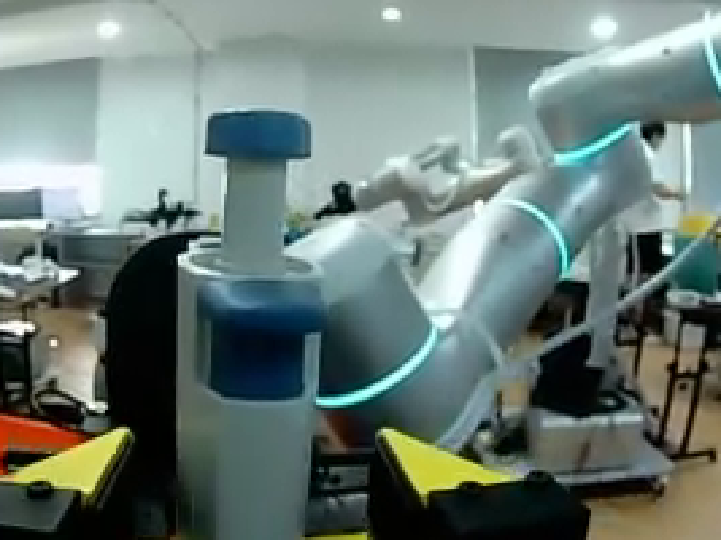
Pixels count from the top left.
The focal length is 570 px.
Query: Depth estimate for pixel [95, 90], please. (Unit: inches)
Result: 202.8 inches
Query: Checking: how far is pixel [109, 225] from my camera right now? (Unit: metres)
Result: 5.274 metres
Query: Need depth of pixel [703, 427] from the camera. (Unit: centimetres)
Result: 253.9 centimetres
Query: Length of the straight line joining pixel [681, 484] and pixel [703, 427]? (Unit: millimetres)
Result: 714 millimetres
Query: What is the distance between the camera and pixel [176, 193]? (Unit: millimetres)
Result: 5292 millimetres
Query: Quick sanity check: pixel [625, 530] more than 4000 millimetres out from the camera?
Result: No
